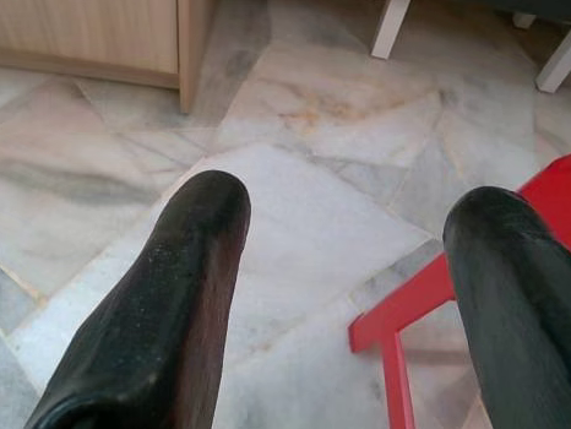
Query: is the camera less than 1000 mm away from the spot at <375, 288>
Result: Yep.
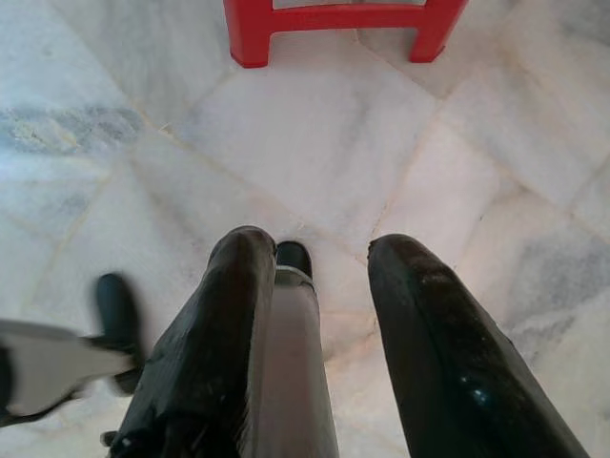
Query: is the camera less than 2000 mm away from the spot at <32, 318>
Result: Yep.
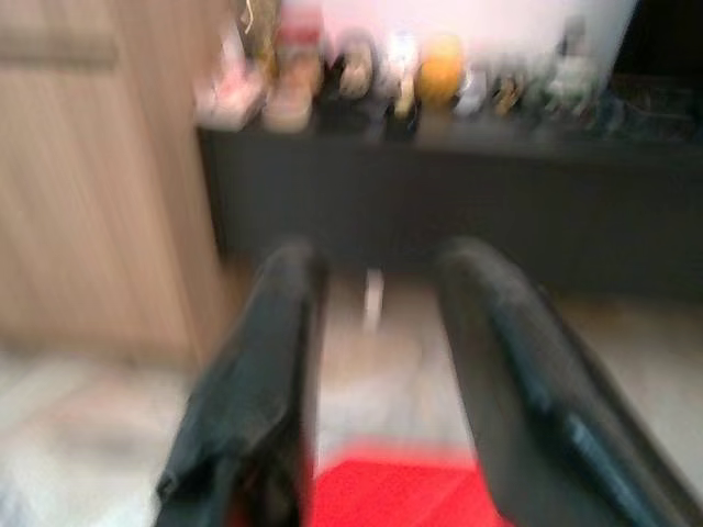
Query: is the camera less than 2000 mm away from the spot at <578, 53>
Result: Yep.
